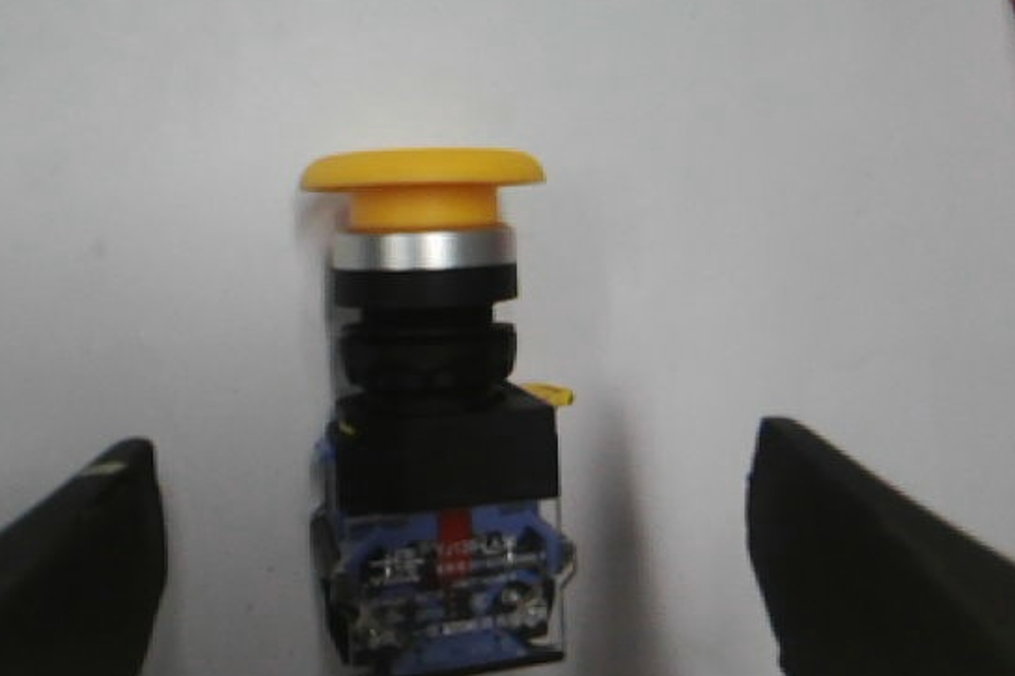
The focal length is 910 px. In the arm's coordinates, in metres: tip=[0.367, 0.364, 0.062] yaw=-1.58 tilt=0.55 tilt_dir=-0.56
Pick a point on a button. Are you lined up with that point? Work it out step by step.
Button: at (435, 441)
Where the gripper would land: (458, 494)
Gap right in the picture ~ -0.003 m
Gap up in the picture ~ 0.007 m
Picture right, in the arm's axes = (cos(yaw), sin(yaw)) = (cos(-1.58), sin(-1.58)) = (-0.009, -1.000)
Picture up, in the arm's axes = (-sin(yaw), cos(yaw)) = (1.000, -0.009)
Move = gap right * picture right + gap up * picture up = -0.003 * (-0.009, -1.000) + 0.007 * (1.000, -0.009) = (0.007, 0.003) m
New position = tip + move = (0.367, 0.364) + (0.007, 0.003) = (0.374, 0.367) m
Distance to move = sqrt(0.007**2 + 0.003**2) = 0.008 m
Lined up (within 0.02 m)? 0.008 < 0.02, so yes
